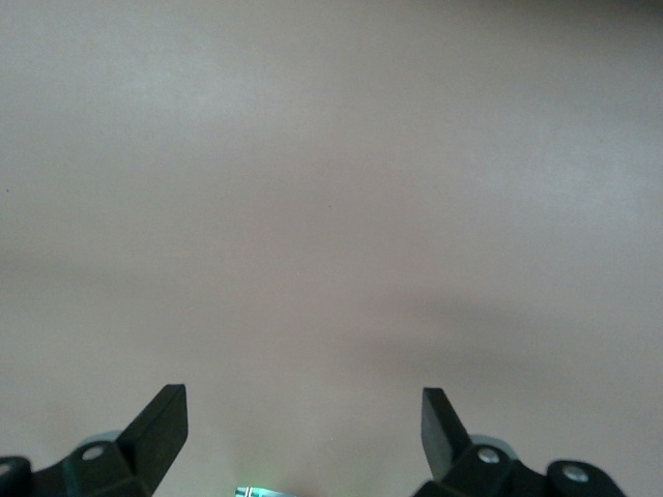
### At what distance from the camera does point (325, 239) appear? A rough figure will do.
About 596 mm from the camera.

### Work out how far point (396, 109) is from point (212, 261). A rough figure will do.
I'd say 347 mm.

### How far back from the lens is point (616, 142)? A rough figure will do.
Depth: 566 mm.

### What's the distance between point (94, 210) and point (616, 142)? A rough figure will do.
I'd say 765 mm.

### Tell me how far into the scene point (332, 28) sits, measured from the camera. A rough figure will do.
Somewhere near 543 mm.

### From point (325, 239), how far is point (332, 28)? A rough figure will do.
Just about 292 mm.

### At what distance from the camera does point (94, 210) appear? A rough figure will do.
Roughly 590 mm from the viewpoint.

